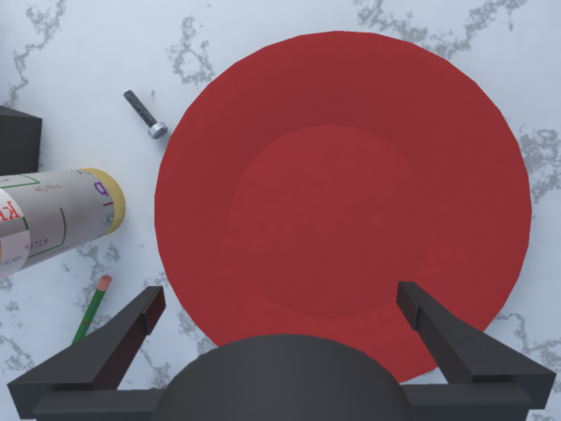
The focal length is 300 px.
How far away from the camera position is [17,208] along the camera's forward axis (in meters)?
0.17

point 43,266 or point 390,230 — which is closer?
point 390,230

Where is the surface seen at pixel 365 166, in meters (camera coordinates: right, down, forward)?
(0.062, -0.033, 0.224)

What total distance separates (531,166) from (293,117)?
0.17 m

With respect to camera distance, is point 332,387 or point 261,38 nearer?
point 332,387

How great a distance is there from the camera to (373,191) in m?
0.23

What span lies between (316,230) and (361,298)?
67 mm

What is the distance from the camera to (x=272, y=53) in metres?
0.20

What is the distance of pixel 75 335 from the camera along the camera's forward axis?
0.29m

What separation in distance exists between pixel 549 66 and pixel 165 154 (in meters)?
0.27

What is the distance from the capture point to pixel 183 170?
0.23m

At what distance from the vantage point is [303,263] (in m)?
0.25

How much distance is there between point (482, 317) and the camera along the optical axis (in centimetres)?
22.0

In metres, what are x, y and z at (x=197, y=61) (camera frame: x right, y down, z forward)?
(-0.062, -0.112, 0.229)

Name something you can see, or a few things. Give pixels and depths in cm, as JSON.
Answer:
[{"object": "bolt", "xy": [146, 116], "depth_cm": 23.2}, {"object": "pencil", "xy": [92, 307], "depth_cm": 27.9}, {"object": "plate", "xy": [341, 196], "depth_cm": 23.1}]

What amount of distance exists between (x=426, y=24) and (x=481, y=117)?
0.07m

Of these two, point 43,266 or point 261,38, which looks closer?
point 261,38

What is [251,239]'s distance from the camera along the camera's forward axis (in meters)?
0.25
